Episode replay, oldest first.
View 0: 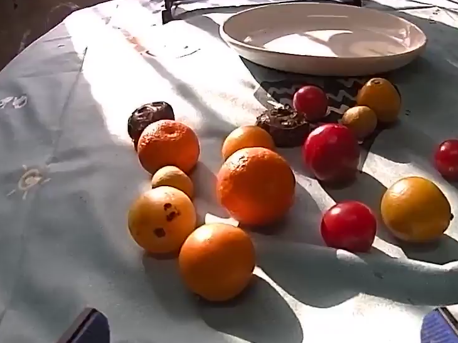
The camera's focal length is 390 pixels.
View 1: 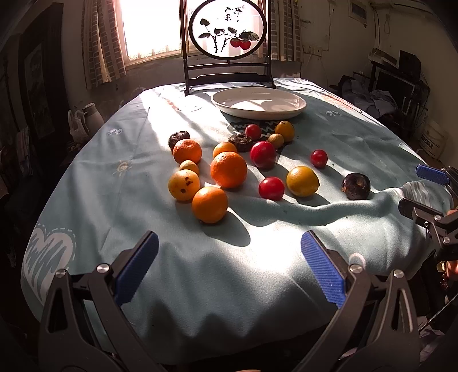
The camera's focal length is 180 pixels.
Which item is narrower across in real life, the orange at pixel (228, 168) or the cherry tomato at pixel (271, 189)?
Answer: The cherry tomato.
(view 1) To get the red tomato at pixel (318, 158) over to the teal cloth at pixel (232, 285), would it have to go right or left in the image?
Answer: Left.
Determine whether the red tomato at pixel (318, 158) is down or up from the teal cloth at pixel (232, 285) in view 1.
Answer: Up.
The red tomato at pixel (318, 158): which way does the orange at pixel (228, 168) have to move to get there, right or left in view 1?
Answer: Right.
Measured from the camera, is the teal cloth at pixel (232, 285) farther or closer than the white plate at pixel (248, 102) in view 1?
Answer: Closer.
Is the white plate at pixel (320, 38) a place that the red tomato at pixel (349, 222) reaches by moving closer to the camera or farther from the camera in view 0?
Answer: Farther.
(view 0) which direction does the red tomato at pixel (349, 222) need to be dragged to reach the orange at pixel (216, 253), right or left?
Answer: Left.
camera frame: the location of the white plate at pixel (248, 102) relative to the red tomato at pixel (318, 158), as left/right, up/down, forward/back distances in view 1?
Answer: Left by 81 mm, up by 193 mm and forward by 228 mm.
